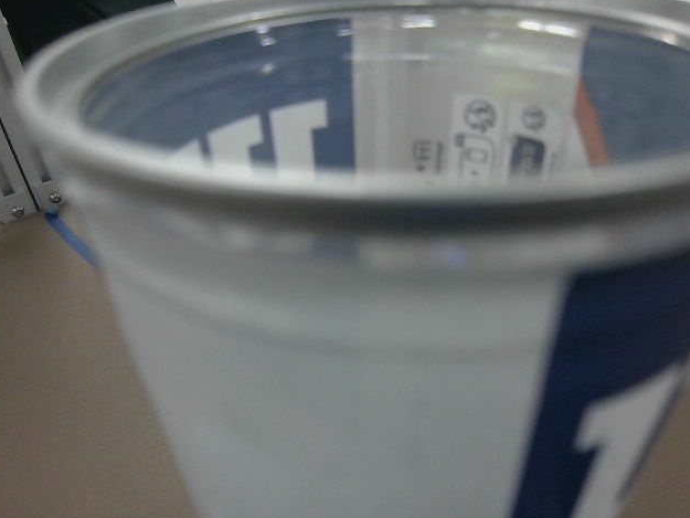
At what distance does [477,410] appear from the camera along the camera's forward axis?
121 mm

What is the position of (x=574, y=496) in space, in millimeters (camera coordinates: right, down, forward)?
(68, 71, 152)

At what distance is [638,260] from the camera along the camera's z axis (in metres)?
0.14

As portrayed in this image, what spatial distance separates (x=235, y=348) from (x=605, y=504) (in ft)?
0.41

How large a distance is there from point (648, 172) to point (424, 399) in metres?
0.11

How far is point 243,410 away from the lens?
0.13 metres

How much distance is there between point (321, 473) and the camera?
0.395 ft

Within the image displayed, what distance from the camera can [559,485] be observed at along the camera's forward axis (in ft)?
0.48

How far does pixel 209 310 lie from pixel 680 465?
237mm

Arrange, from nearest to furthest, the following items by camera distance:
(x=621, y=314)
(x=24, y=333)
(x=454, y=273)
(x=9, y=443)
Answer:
(x=454, y=273), (x=621, y=314), (x=9, y=443), (x=24, y=333)

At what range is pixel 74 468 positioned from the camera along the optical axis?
0.825 ft

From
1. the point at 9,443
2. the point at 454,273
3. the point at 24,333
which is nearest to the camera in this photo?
the point at 454,273

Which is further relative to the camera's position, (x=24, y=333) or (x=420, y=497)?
(x=24, y=333)

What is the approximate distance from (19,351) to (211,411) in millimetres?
248

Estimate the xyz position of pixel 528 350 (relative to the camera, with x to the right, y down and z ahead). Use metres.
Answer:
(0.044, 0.022, 0.123)

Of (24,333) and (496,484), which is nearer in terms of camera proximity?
(496,484)

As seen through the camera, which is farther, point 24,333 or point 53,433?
point 24,333

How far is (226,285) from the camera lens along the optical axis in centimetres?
12.6

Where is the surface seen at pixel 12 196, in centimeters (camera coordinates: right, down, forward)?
(-28.5, -5.4, 43.8)

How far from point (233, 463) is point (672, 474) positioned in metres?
0.21

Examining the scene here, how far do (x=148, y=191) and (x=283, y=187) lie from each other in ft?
0.17

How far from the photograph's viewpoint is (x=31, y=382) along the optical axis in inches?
11.78

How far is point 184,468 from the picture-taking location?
0.787 feet
